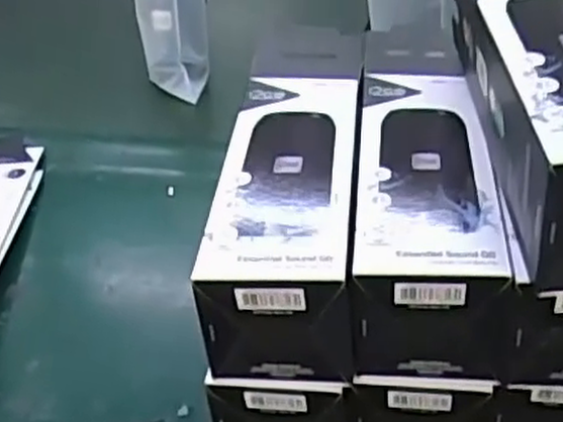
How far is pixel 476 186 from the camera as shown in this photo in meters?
0.414

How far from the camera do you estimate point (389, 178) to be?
42.5 cm

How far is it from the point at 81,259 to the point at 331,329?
0.311 metres

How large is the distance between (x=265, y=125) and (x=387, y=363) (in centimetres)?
16.5

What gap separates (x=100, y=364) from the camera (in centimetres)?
53.3

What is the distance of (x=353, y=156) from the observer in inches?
17.43

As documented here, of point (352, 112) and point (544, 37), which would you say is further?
point (352, 112)

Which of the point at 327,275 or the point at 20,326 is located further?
the point at 20,326

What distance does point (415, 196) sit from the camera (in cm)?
41.1

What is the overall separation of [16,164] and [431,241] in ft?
1.539

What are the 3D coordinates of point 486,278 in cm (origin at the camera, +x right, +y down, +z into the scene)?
(9.6, 3.1, 36.3)

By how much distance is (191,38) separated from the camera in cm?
83.7

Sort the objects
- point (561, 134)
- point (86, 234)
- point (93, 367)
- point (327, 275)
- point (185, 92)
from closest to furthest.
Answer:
point (561, 134), point (327, 275), point (93, 367), point (86, 234), point (185, 92)

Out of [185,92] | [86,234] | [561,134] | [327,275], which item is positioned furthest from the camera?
[185,92]

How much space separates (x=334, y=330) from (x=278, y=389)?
5.2cm

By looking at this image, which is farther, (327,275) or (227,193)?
(227,193)

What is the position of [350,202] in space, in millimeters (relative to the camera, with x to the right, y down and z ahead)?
(36, -4, 407)

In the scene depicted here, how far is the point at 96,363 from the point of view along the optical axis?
1.748 feet

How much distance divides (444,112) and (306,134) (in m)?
0.088

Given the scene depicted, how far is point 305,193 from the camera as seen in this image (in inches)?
16.38

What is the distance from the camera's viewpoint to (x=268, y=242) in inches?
15.15

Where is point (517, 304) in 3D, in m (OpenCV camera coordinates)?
(0.113, 0.045, 0.371)

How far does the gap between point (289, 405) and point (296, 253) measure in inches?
3.72
